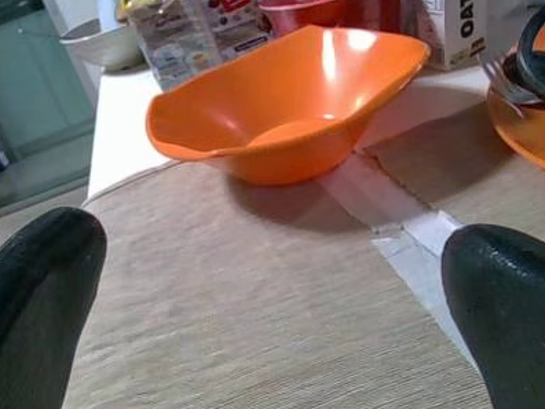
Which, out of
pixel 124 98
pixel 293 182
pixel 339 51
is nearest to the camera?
pixel 293 182

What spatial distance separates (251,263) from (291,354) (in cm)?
7.7

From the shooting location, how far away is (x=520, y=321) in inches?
3.22

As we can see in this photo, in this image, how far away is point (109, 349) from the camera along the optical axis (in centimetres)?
28.5

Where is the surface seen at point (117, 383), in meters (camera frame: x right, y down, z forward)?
(-0.075, 0.086, 0.264)

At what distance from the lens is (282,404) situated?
232mm

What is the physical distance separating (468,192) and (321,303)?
113mm

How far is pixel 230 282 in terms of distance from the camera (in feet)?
1.017

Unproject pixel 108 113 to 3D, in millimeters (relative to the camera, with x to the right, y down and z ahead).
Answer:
(-192, -106, 634)

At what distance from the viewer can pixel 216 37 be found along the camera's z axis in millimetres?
546

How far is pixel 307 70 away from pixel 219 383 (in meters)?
0.288

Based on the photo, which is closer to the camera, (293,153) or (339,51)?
(293,153)

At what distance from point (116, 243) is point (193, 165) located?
0.103 m

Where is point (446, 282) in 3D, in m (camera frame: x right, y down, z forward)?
(0.032, 0.014, 0.106)

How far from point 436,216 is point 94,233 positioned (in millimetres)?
251

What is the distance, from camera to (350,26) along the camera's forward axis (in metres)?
0.472

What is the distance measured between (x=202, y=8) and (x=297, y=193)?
0.835 feet

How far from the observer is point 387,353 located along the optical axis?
24.2 centimetres

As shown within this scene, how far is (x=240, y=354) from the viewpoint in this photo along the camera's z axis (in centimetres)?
26.2

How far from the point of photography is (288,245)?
1.074ft

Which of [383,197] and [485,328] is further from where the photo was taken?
[383,197]

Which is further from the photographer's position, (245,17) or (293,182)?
(245,17)

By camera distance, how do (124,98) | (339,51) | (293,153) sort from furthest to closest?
(124,98) → (339,51) → (293,153)
